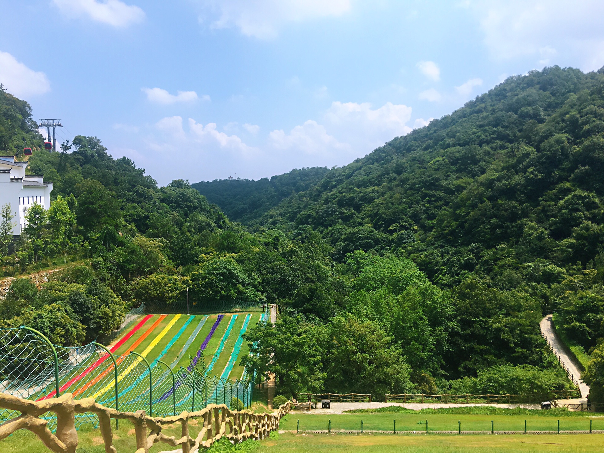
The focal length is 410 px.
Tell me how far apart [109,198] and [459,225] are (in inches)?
1700

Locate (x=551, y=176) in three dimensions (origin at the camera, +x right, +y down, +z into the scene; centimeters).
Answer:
(2979, -591, 4859)

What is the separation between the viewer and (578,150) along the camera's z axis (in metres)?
46.5

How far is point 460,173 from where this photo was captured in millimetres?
65062

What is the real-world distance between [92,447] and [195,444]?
1723 millimetres

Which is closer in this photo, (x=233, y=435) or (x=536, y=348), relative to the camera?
(x=233, y=435)

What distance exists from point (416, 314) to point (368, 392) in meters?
9.06

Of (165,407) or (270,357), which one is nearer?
(165,407)

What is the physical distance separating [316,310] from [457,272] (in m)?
19.4

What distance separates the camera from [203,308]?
127 ft

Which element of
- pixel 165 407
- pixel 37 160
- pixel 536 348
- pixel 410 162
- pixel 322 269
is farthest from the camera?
pixel 410 162

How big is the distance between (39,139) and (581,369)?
244 feet

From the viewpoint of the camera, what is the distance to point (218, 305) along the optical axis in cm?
3888

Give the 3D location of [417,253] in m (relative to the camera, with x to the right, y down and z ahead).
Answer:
(15.22, 3.54, 53.59)

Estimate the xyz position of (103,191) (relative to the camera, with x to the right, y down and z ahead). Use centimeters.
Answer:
(-2241, -396, 4600)

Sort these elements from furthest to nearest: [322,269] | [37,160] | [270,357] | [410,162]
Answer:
[410,162] → [37,160] → [322,269] → [270,357]

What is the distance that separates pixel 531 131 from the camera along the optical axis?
60875 millimetres

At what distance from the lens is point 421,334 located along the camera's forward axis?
30234 mm

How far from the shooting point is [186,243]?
1841 inches

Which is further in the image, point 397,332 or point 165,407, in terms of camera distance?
point 397,332

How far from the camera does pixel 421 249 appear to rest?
53.9m

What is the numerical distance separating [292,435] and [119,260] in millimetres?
29886

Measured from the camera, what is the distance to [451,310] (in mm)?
32594
